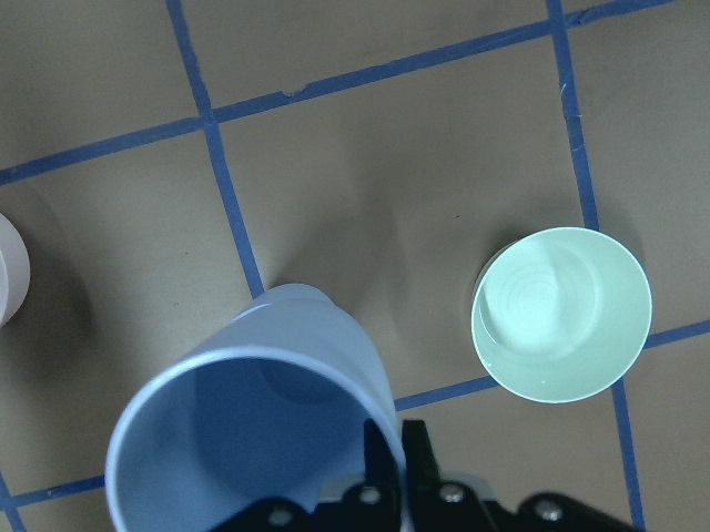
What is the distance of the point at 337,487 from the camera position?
125 mm

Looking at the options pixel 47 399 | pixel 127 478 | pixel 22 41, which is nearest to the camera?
pixel 127 478

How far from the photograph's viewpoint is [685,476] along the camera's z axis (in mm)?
410

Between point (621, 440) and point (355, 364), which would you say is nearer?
point (355, 364)

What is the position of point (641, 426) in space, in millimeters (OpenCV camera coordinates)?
(221, 125, 400)

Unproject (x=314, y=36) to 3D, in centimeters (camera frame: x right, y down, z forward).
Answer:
(-2.8, -15.3, 34.2)

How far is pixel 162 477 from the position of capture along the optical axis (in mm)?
161

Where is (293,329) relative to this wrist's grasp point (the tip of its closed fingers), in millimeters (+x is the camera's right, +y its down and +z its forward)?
(-33, -37, 8)

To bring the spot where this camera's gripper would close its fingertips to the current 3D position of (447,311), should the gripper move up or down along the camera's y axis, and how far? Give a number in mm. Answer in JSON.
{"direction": "up", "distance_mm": 24}

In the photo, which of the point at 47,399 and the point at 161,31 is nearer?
the point at 161,31

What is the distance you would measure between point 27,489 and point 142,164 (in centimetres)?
27.1

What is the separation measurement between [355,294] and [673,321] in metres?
0.239

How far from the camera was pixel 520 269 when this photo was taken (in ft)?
1.223

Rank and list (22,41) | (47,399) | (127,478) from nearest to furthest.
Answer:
1. (127,478)
2. (22,41)
3. (47,399)

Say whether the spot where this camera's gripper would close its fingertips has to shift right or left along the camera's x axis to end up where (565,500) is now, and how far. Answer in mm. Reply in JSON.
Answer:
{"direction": "right", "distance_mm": 31}

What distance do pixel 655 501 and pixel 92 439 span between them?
1.463ft

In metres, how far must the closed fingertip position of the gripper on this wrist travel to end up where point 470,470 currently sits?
0.275

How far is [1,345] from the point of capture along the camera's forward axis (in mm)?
376

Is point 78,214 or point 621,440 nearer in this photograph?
point 78,214

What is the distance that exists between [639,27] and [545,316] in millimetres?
208

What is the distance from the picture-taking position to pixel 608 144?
0.359 m

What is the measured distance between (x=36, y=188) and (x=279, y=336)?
0.965 feet

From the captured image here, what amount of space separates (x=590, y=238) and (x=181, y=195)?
0.277 metres

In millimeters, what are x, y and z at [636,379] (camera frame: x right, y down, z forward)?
(213, 87, 393)

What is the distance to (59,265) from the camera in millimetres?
366

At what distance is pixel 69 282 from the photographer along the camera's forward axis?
368 mm

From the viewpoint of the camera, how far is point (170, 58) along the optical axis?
13.48 inches
